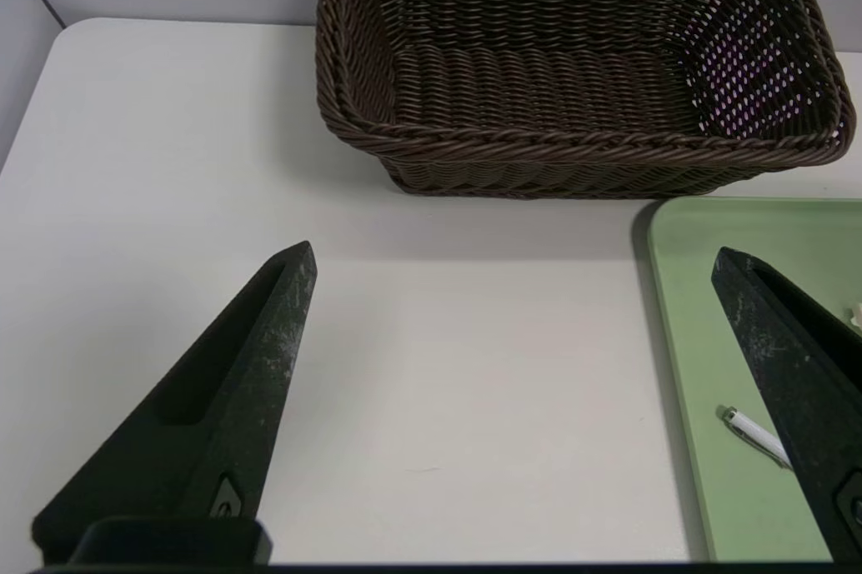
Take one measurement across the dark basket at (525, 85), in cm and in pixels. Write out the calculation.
True size ~ 29.5 cm
Edge pixels: (318, 86), (845, 86)
Size in pixels = 845 - 318 = 527 px
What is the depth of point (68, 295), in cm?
31.7
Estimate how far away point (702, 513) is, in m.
0.288
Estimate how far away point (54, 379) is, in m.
0.296
